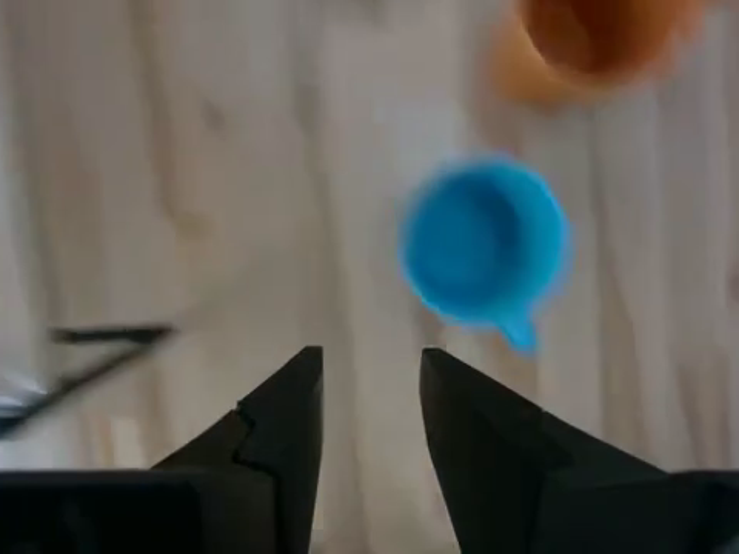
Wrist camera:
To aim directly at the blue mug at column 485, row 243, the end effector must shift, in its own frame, down.
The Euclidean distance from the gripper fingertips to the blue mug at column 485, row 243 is 24 centimetres.
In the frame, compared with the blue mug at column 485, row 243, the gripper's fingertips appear lower.
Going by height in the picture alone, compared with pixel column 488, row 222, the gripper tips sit lower.
